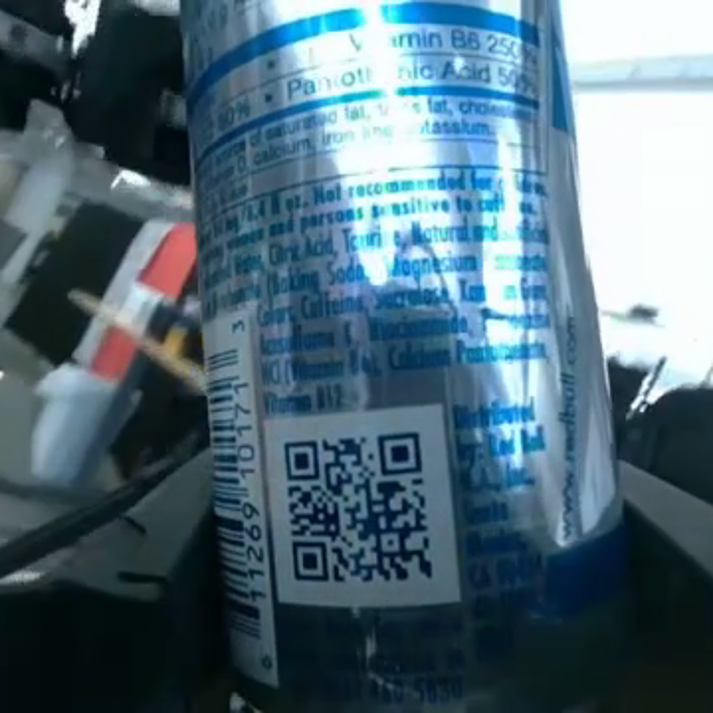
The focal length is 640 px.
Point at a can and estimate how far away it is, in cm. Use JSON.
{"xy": [387, 337], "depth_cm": 6.7}
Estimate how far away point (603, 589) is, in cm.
7.2
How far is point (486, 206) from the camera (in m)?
0.069
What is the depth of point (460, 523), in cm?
6.6
